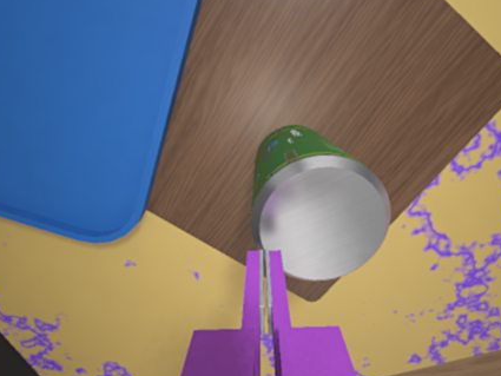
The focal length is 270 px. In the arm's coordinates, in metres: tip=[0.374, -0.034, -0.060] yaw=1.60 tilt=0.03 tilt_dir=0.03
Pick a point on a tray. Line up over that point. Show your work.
Tray: pixel (61, 33)
Going straight down, the gripper lands at: (263, 240)
Offset right in the picture ≈ -0.146 m
Offset up in the picture ≈ 0.110 m
Picture right, in the arm's axes = (cos(yaw), sin(yaw)) = (cos(1.60), sin(1.60)) = (-0.029, 1.000)
Picture up, in the arm's axes = (-sin(yaw), cos(yaw)) = (-1.000, -0.029)
Move = offset right × picture right + offset up × picture up = -0.146 × (-0.029, 1.000) + 0.110 × (-1.000, -0.029) = (-0.106, -0.149) m
New position = tip + move = (0.374, -0.034) + (-0.106, -0.149) = (0.268, -0.183) m
Length of the move = √((-0.106)² + (-0.149)²) = 0.183 m
Lined up to begin with (within 0.02 m)? 0.183 ≥ 0.02, so no
